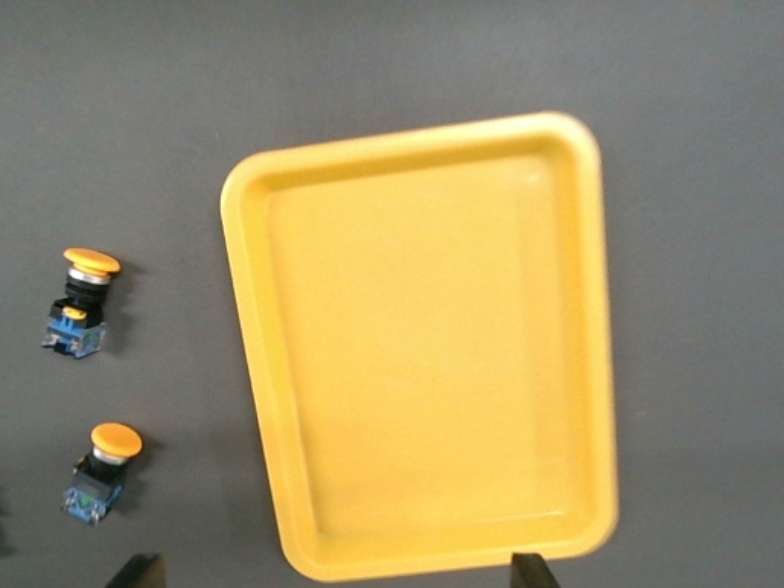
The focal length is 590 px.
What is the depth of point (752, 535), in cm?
49.0
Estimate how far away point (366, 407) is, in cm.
47.6
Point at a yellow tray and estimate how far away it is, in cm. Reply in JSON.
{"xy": [419, 279], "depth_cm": 45.3}
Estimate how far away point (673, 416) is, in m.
0.471
